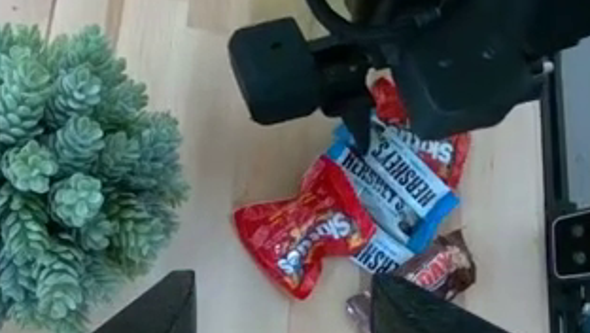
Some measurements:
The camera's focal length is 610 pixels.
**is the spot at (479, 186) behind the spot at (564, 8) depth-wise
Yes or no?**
Yes

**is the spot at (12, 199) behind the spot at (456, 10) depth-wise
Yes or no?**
No

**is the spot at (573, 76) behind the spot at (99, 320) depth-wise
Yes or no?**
Yes

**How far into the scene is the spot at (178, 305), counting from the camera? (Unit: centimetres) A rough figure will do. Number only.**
9

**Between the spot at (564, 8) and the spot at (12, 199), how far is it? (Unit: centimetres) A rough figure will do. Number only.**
22

